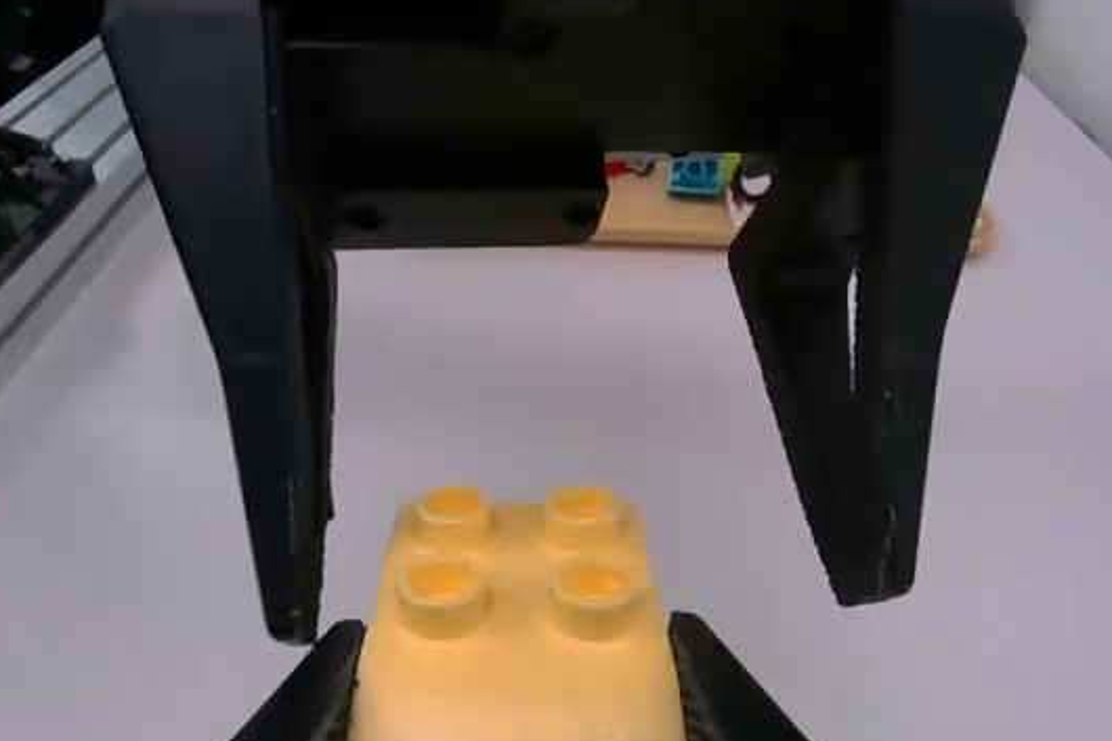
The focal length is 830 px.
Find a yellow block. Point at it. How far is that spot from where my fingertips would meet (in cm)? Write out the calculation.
Where the fingertips would meet: pixel (520, 664), depth ≈ 9.5 cm
Yellow block: pixel (519, 721), depth ≈ 7.4 cm
Ahead = object depth - fingertip depth = 7.4 - 9.5 = -2.1 cm
Right of the fingertips ≈ 0.0 cm
Down from the fingertips ≈ -0.2 cm
Straight-line distance = √(ahead² + right² + down²) = √((-2.1)² + 0.0² + (-0.2)²) = 2.1 cm
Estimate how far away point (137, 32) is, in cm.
9.3
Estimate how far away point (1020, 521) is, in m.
0.336
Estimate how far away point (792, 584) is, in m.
0.314
